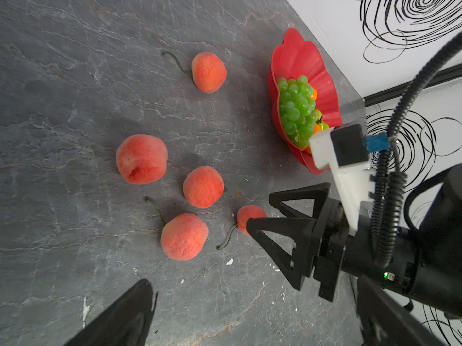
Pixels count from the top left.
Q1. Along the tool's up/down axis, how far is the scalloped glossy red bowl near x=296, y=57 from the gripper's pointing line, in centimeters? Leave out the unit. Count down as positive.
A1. -6.8

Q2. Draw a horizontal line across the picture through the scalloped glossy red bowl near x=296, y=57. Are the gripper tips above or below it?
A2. below

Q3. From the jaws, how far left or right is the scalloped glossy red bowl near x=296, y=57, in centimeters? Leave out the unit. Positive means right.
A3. +8.5

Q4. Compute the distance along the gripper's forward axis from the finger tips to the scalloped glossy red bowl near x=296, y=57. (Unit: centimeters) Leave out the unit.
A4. 41.0

